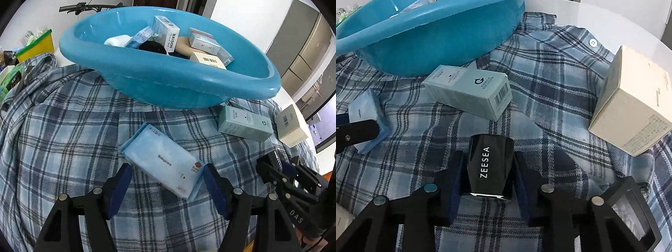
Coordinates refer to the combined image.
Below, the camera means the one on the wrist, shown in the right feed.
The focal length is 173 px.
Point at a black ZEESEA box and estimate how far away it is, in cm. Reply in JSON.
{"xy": [489, 167], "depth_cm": 9.6}
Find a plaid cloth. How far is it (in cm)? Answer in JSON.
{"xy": [548, 80], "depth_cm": 17.4}
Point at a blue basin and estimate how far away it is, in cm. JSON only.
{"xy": [430, 36], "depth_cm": 13.3}
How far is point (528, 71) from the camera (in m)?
0.187
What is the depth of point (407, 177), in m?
0.127
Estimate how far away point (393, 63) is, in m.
0.160
